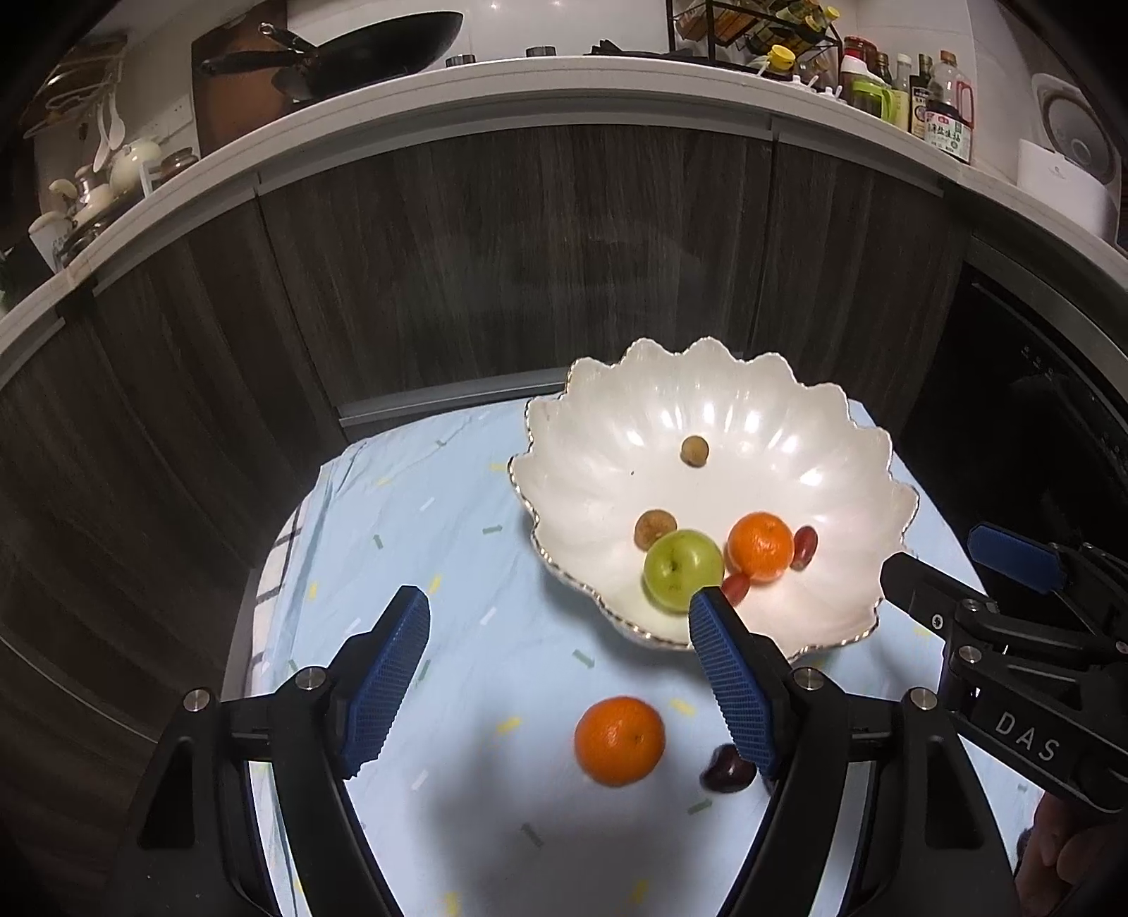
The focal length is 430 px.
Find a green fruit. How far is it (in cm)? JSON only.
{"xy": [683, 561], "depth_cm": 23.1}
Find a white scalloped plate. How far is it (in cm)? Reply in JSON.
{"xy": [789, 453], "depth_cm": 33.2}
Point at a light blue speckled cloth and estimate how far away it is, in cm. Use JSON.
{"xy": [479, 813], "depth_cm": 17.7}
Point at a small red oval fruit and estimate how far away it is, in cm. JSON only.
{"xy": [804, 539], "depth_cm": 26.2}
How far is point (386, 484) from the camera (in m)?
0.351
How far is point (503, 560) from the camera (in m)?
0.295
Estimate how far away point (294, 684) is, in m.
0.068
